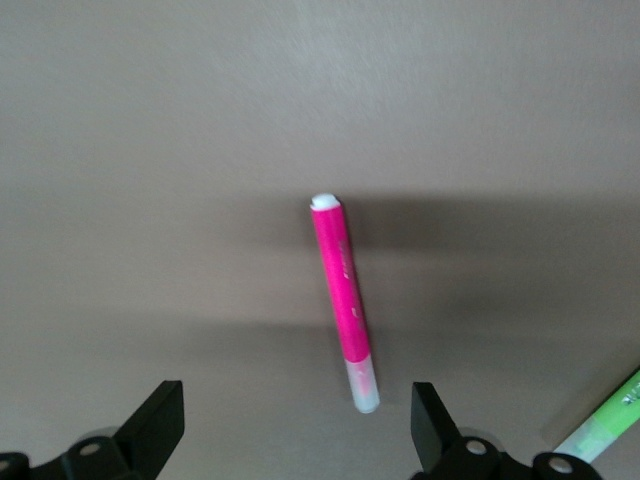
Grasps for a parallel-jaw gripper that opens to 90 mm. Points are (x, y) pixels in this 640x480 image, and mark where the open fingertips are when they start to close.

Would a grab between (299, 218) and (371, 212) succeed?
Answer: No

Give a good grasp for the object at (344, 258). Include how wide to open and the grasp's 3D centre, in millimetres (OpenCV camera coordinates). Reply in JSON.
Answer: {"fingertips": [[317, 313], [380, 305]], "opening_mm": 38, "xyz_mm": [15, 38, 228]}

